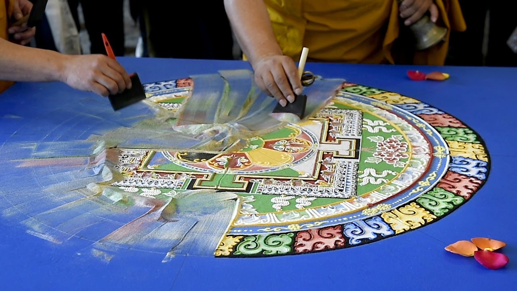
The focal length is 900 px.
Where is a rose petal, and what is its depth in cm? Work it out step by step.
Position in the image: (491, 259)
Edges: (474, 255), (507, 262)
Size in pixels = sqrt((507 - 474)^2 + (262 - 255)^2) = 34 px
True size: about 5.1 cm
Depth = focal length * true size / size in pixels = 900 * 5.1 / 34 = 135.0 cm
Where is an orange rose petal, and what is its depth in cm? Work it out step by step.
Position in the image: (462, 248)
Edges: (445, 247), (477, 249)
Size in pixels = sqrt((477 - 445)^2 + (249 - 247)^2) = 32 px
True size: about 4.8 cm
Depth = focal length * true size / size in pixels = 900 * 4.8 / 32 = 135.0 cm
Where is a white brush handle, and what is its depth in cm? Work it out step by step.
Position in the image: (302, 61)
Edges: (300, 77), (305, 47)
Size in pixels = sqrt((305 - 300)^2 + (77 - 47)^2) = 30 px
True size: about 6.0 cm
Depth = focal length * true size / size in pixels = 900 * 6.0 / 30 = 180.0 cm
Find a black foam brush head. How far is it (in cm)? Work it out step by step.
Position in the image: (129, 95)
Edges: (113, 108), (141, 84)
Size in pixels = sqrt((141 - 113)^2 + (108 - 84)^2) = 37 px
True size: about 7.5 cm
Depth = focal length * true size / size in pixels = 900 * 7.5 / 37 = 182.4 cm
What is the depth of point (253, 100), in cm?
188.3
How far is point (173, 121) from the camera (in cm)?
179.0
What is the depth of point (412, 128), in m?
1.733
